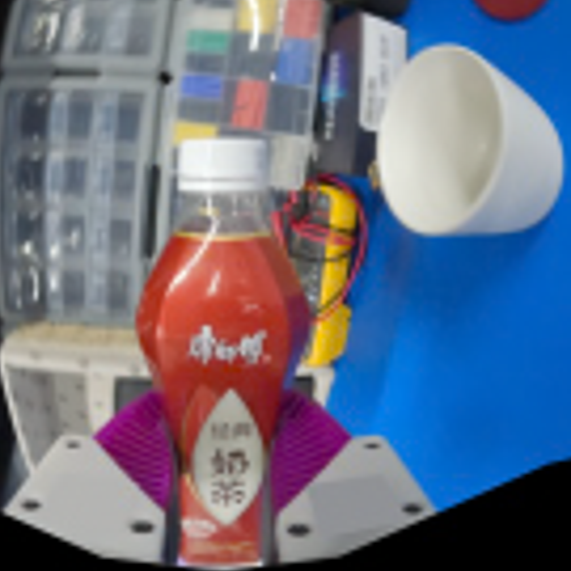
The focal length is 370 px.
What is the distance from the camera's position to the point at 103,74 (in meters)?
0.294

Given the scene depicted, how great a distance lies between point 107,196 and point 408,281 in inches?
11.97

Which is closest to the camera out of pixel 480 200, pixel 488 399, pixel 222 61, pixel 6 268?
pixel 480 200

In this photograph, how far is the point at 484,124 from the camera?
0.173 m

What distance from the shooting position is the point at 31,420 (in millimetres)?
338

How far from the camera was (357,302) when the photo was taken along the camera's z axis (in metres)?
0.372

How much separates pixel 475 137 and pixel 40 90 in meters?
0.387

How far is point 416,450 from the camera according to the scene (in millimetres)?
269

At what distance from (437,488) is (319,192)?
0.954 ft

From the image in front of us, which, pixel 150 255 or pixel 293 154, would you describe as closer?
pixel 293 154

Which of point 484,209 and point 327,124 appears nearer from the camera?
point 484,209

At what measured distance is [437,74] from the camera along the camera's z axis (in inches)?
6.02

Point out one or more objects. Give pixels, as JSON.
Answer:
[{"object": "red bottle", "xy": [222, 336]}]

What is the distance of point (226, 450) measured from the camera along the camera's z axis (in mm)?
104

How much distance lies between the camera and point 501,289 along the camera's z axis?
206 mm

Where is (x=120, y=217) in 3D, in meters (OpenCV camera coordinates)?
(-0.173, -0.069, 0.359)

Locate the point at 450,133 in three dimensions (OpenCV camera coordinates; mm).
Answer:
(96, -80, 180)

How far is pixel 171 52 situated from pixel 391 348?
0.357m
